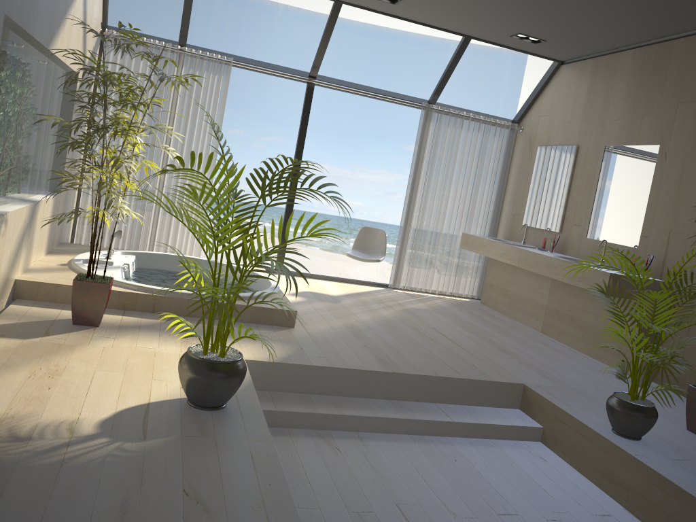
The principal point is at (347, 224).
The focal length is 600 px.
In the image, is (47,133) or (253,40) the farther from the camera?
(253,40)

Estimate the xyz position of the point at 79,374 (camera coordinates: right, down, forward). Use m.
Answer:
(-1.23, 0.69, 2.76)

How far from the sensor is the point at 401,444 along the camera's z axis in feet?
10.8

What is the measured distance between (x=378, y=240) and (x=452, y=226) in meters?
1.00

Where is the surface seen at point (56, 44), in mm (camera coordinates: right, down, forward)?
(-1873, -1160, 3870)

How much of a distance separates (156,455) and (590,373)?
11.4ft

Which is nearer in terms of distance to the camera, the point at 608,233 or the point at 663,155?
the point at 663,155

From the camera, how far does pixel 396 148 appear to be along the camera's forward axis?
1689cm

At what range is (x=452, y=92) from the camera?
1678cm

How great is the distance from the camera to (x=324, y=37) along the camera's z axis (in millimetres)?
5952

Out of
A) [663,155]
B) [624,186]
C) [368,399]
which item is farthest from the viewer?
[624,186]

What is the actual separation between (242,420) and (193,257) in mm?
3198

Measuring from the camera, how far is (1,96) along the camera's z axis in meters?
3.04

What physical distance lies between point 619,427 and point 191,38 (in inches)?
579

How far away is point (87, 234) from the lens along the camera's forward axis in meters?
5.81

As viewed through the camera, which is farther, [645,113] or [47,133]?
[645,113]

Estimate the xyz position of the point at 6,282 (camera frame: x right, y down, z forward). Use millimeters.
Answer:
(-2014, 339, 3548)

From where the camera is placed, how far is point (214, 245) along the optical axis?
8.26ft

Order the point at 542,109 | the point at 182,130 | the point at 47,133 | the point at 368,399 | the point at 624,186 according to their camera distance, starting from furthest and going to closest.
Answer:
1. the point at 542,109
2. the point at 182,130
3. the point at 624,186
4. the point at 47,133
5. the point at 368,399

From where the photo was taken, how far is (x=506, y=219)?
6.95m

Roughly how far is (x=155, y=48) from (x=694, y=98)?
4.71 metres

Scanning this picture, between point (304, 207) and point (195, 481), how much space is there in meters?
14.9

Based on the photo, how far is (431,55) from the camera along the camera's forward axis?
16.7m
